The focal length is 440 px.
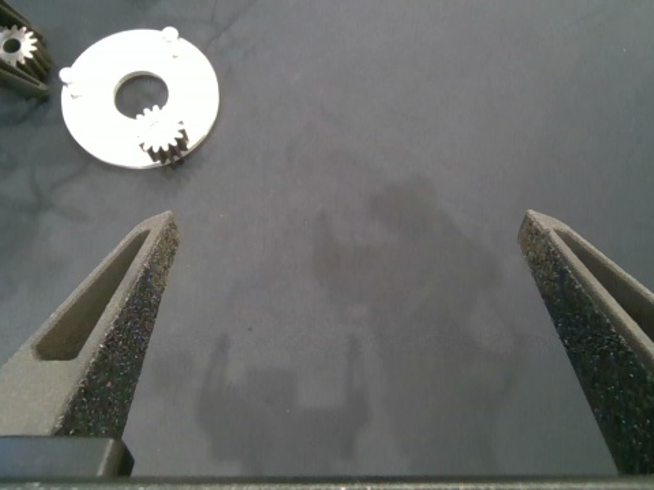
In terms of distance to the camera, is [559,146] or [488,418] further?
[559,146]

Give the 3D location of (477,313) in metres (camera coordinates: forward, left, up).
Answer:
(0.384, -0.128, -0.059)

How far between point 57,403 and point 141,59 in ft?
1.328

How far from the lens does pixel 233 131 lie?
1.315ft

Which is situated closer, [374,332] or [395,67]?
[374,332]

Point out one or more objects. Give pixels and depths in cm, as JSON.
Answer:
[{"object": "disc", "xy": [98, 123], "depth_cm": 38.1}]

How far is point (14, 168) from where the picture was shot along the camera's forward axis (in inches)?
14.59

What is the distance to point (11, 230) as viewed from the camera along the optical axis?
0.358 metres

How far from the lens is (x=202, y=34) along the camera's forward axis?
16.64 inches

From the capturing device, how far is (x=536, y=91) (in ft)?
1.464

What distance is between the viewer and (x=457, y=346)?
0.376 meters

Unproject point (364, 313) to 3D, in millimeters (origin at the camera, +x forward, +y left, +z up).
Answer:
(374, -31, -58)

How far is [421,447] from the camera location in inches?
13.90

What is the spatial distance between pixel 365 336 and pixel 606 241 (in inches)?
9.52

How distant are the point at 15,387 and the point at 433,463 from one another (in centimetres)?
34.5

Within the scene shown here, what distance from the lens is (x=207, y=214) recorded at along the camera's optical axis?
0.379 meters

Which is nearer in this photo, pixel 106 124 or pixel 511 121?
pixel 106 124

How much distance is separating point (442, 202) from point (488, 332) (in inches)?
4.76
